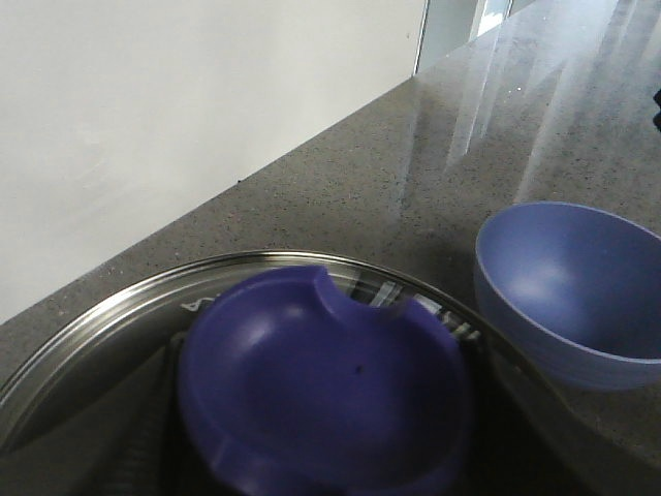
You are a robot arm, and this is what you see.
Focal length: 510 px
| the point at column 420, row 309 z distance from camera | 10.8 centimetres |
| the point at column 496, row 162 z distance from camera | 56.2 centimetres |
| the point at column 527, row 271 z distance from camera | 39.3 centimetres |
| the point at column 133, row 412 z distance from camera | 7.8 centimetres |
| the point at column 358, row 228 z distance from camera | 45.8 centimetres |
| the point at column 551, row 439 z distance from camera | 7.3 centimetres |
